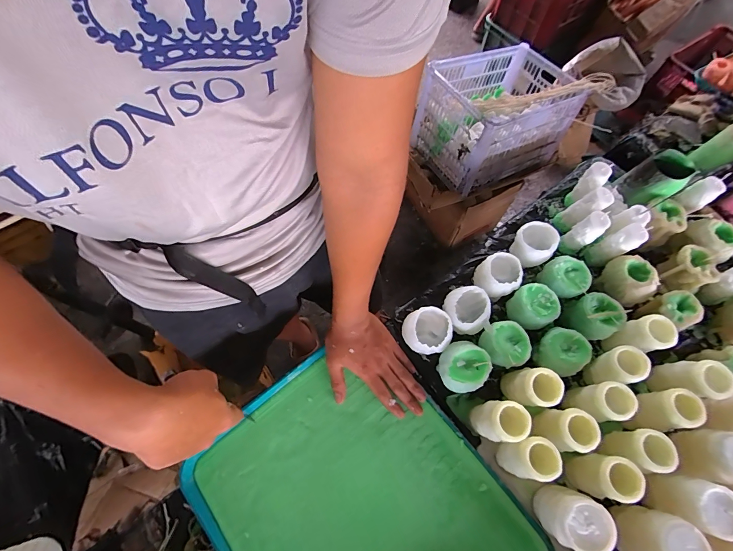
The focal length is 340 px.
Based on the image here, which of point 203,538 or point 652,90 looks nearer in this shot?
point 203,538

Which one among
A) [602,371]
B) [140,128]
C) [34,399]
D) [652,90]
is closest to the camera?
[140,128]

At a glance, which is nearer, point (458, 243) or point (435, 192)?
point (435, 192)

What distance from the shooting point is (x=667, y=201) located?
2.052 ft

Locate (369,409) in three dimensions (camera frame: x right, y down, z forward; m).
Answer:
(0.005, 0.206, 0.531)

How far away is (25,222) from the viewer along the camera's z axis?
36.0 centimetres

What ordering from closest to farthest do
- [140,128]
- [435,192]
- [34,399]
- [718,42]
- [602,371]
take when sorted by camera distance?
[140,128]
[34,399]
[602,371]
[435,192]
[718,42]

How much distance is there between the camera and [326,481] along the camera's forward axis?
1.617ft

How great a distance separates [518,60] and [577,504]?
113.6 centimetres

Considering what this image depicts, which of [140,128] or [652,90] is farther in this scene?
[652,90]

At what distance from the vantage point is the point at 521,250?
0.593 m

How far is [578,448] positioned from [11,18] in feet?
2.055

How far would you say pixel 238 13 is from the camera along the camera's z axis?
0.653ft

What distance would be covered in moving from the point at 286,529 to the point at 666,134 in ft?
3.447

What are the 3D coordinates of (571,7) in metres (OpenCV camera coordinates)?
(0.783, -1.023, 1.288)

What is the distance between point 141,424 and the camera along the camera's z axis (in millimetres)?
294

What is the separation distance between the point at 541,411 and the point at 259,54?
545 millimetres

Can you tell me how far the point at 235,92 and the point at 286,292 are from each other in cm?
31.5

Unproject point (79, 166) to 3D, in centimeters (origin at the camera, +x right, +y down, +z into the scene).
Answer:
(-17.8, -6.8, 21.8)

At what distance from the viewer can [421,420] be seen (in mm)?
527

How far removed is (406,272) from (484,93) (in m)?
0.691

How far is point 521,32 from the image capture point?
1.406 meters

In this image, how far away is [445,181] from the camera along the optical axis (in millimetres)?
1016
